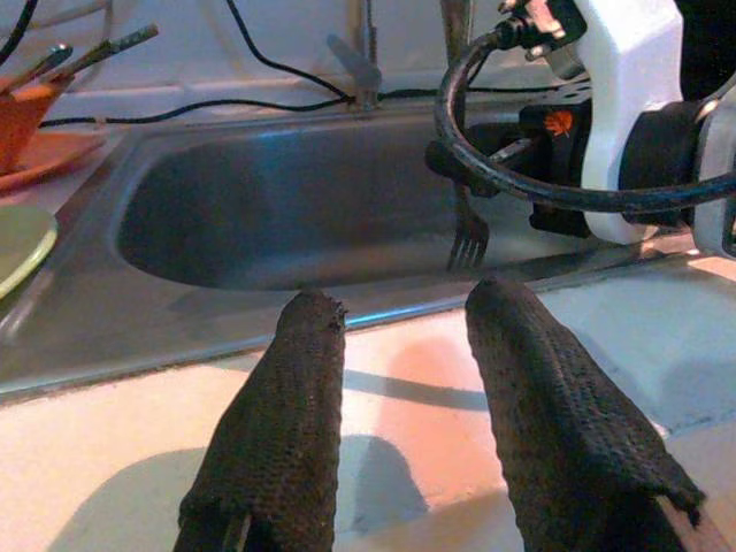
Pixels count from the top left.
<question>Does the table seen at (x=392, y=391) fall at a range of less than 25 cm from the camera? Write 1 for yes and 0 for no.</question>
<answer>1</answer>
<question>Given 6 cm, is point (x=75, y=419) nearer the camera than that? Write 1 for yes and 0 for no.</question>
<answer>0</answer>
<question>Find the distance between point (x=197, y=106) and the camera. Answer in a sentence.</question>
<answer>In this image, the depth of point (x=197, y=106) is roughly 52.5 cm.</answer>
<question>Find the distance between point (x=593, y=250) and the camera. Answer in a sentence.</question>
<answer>Looking through the camera, point (x=593, y=250) is about 20.1 cm away.</answer>
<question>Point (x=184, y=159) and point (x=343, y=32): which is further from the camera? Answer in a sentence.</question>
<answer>Comparing how far point (x=184, y=159) and point (x=343, y=32) are from the camera, the farther is point (x=343, y=32).</answer>
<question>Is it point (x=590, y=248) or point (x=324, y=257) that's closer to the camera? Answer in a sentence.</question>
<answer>Between point (x=590, y=248) and point (x=324, y=257), the one more in the foreground is point (x=590, y=248).</answer>
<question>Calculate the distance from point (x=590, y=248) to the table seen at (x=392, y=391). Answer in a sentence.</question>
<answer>In the real scene, point (x=590, y=248) and the table seen at (x=392, y=391) are separated by 11.9 cm, point to point.</answer>
